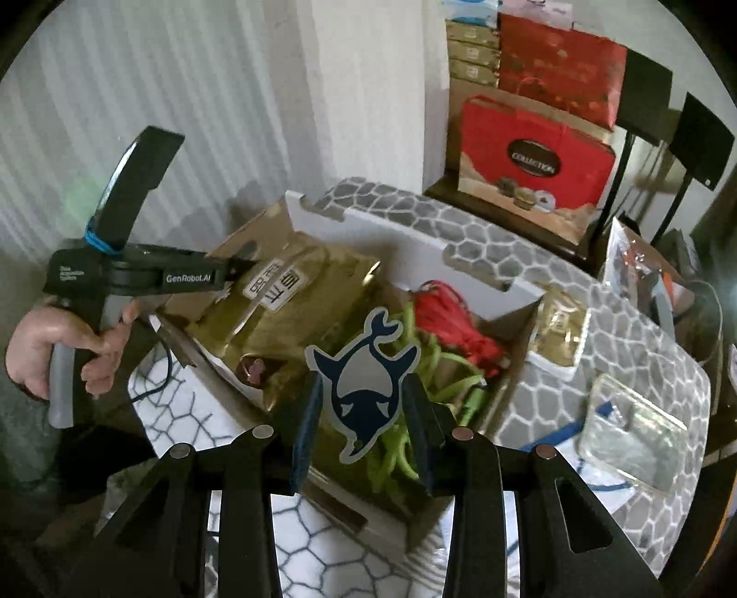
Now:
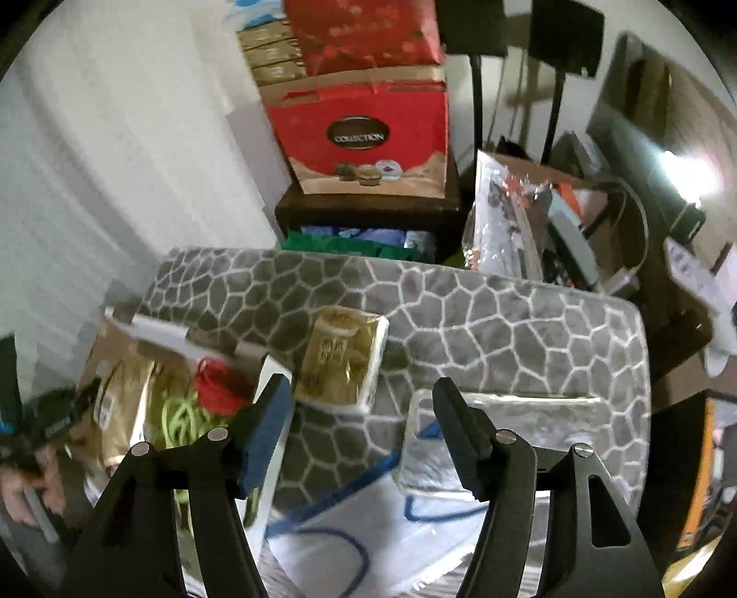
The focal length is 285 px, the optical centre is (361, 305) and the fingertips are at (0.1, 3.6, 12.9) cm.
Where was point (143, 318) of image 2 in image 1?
[368, 213]
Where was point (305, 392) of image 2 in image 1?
[534, 345]
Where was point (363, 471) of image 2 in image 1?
[552, 430]
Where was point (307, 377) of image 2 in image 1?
[536, 334]
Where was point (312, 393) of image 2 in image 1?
[537, 348]
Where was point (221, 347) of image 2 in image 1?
[484, 274]
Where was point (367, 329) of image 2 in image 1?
[581, 313]
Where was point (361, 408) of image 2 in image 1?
[571, 373]
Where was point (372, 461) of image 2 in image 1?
[561, 424]
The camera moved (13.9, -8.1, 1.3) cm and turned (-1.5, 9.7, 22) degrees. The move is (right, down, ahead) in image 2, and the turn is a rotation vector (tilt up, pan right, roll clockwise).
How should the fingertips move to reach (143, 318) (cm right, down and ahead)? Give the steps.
Same point in image 1: (368, 213)
Lens distortion: too large to triangulate
Estimated depth ≈ 20.3 cm
Right of the camera ≈ -19.9 cm
Down from the camera ≈ 1.2 cm
Offset = (right, down, depth) − fingertips = (-19.9, 1.2, 20.3) − (0.1, 3.6, 12.9) = (-20.0, -2.4, 7.4) cm
Between the fingers? no
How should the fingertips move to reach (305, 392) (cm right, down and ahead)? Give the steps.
Same point in image 1: (534, 345)
Lens distortion: too large to triangulate
Estimated depth ≈ 19.3 cm
Right of the camera ≈ -4.0 cm
Down from the camera ≈ 6.2 cm
Offset = (right, down, depth) − fingertips = (-4.0, 6.2, 19.3) − (0.1, 3.6, 12.9) = (-4.1, 2.6, 6.4) cm
Between the fingers? no
